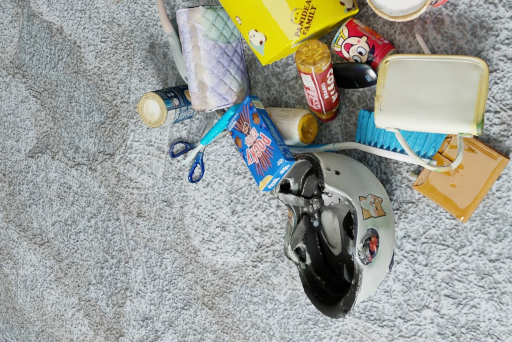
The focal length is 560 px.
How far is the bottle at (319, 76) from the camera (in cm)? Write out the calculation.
Edge pixels: (308, 40), (329, 121)
Real size ~ 14.2 cm
Apparent size = sqrt((329 - 308)**2 + (121 - 40)**2) = 84 px
Distance = focal length * real size / apparent size = 560 * 14.2 / 84 = 94.7 cm
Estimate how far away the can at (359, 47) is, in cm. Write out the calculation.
Edge pixels: (345, 22), (392, 53)
Real size ~ 9.6 cm
Apparent size = sqrt((392 - 345)**2 + (53 - 22)**2) = 56 px
Distance = focal length * real size / apparent size = 560 * 9.6 / 56 = 96.0 cm
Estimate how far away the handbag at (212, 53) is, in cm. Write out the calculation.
Edge pixels: (205, 6), (222, 108)
Real size ~ 19.6 cm
Apparent size = sqrt((222 - 205)**2 + (108 - 6)**2) = 103 px
Distance = focal length * real size / apparent size = 560 * 19.6 / 103 = 106.6 cm
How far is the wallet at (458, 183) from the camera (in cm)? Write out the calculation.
Edge pixels: (482, 142), (438, 205)
Real size ~ 12.7 cm
Apparent size = sqrt((482 - 438)**2 + (205 - 142)**2) = 77 px
Distance = focal length * real size / apparent size = 560 * 12.7 / 77 = 92.4 cm
